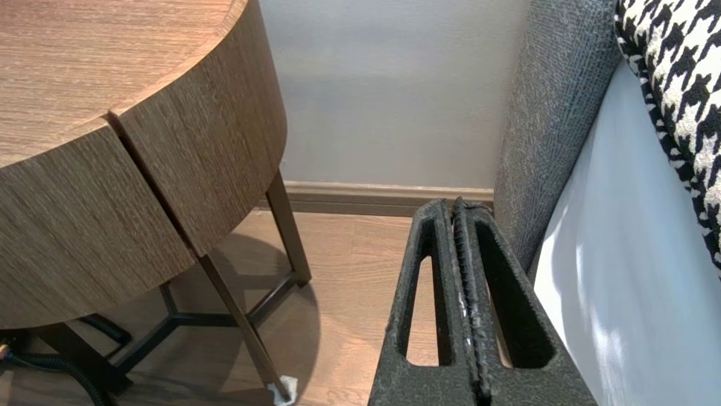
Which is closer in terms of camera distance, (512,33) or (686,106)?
(686,106)

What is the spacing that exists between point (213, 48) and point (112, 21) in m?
0.107

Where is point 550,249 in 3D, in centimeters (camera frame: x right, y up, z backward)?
(18.2, -4.5, -44.5)

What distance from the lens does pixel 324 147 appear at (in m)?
0.866

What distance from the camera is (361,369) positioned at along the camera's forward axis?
2.494ft

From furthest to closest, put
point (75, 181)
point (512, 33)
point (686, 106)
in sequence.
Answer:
point (512, 33), point (75, 181), point (686, 106)

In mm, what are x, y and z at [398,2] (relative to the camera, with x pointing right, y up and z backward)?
(51, 257, -629)

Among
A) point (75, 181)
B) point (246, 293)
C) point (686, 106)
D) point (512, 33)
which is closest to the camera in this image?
point (686, 106)

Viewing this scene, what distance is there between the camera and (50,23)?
0.385 m

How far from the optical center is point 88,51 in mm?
352

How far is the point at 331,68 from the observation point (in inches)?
28.86

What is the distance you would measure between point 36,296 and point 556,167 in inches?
16.10

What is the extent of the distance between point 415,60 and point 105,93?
0.464 metres

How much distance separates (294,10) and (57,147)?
0.465m

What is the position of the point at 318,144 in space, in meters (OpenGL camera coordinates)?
(-0.072, 0.101, -0.862)

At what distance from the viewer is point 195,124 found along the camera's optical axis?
13.12 inches

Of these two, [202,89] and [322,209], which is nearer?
[202,89]

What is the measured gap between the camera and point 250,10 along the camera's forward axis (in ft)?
1.237

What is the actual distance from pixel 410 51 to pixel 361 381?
50.4 cm

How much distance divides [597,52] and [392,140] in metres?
0.507

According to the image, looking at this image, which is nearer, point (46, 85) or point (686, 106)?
point (686, 106)

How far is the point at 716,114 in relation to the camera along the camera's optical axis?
16.1cm

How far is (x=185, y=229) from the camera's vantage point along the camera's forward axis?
37.0cm
